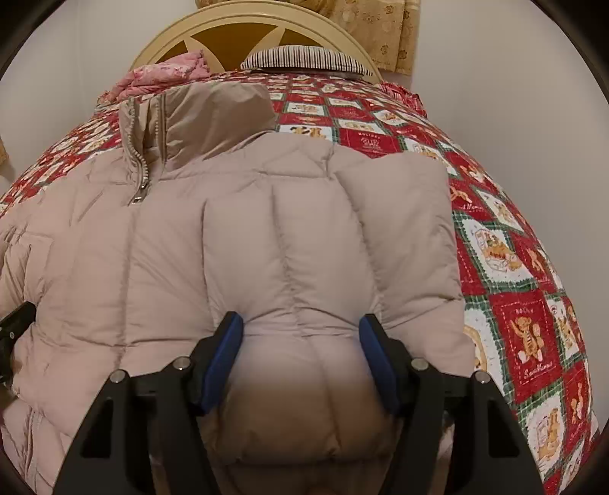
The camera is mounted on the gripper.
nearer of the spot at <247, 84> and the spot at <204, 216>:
the spot at <204, 216>
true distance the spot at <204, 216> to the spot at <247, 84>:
158 mm
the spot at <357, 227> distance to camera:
121 mm
